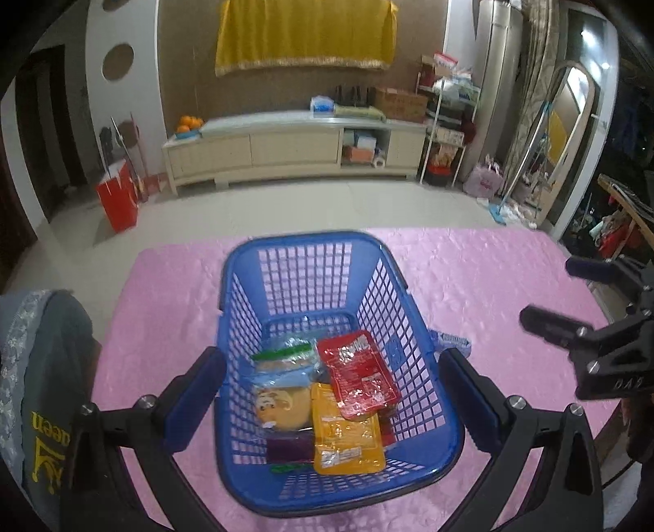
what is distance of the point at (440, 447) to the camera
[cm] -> 14.5 centimetres
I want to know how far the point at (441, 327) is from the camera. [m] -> 0.349 metres
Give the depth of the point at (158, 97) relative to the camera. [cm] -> 107.2 centimetres
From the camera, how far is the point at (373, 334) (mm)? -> 303 millimetres
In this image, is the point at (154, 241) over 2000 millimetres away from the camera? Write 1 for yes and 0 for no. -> 0
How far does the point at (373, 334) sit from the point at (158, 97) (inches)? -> 76.1 inches
